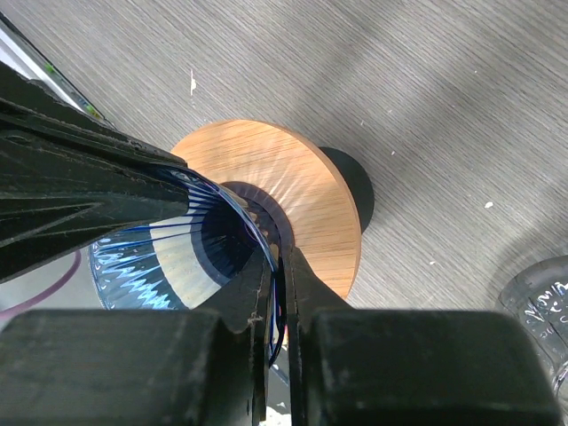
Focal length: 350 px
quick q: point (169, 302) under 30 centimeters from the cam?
yes

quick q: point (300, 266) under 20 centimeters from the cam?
yes

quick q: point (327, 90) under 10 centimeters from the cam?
no

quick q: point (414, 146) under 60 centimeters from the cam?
yes

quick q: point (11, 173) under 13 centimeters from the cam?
yes

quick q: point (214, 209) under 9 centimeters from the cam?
no

